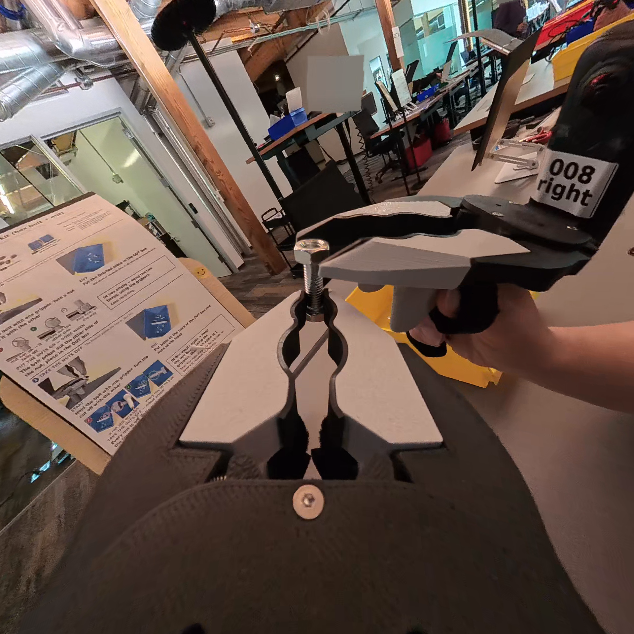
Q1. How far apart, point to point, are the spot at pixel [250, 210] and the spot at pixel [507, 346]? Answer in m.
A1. 3.263 metres

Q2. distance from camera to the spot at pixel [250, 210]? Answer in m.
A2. 3.069 metres

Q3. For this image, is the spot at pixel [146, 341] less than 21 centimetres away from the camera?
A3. nope

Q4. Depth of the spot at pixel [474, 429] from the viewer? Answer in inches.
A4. 2.6 inches

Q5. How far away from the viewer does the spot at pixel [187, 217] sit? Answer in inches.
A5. 157.2 inches

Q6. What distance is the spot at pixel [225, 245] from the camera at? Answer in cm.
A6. 423.7 centimetres

